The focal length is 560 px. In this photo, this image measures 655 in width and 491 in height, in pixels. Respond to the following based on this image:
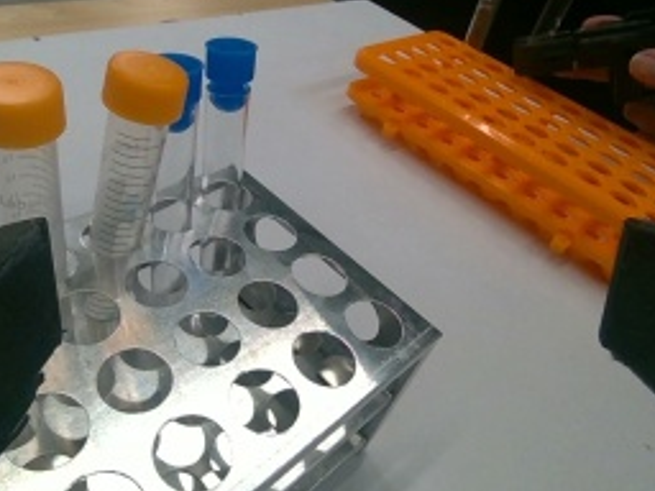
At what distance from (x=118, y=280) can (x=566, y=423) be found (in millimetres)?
216

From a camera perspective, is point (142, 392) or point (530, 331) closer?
point (142, 392)

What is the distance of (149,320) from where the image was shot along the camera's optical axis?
0.492 ft

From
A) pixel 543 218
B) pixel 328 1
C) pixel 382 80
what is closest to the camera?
pixel 543 218

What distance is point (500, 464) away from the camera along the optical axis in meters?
0.24

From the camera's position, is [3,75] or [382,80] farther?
[382,80]

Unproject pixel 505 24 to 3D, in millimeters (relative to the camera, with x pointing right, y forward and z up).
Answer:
(357, 1151, 450)

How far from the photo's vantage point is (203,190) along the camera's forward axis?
0.641ft

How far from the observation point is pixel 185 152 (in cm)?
17.1

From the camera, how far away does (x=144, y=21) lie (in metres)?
0.50

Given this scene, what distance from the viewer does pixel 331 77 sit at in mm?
471

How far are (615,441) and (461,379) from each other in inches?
2.91

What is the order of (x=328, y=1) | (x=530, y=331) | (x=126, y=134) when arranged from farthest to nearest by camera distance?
(x=328, y=1), (x=530, y=331), (x=126, y=134)

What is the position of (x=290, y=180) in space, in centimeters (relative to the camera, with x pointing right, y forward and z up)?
(-2.4, 34.8, 4.1)

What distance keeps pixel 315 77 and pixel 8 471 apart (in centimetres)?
40.3

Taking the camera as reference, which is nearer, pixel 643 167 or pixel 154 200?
pixel 154 200

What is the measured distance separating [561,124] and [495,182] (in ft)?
0.24

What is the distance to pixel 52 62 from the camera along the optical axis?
1.200 ft

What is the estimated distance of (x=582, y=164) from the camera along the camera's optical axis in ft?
1.19

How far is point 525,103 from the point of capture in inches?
16.25

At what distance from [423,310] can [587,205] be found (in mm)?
125

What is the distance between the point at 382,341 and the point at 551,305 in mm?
185

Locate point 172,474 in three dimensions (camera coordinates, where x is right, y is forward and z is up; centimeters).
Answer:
(-3.6, 12.6, -5.3)
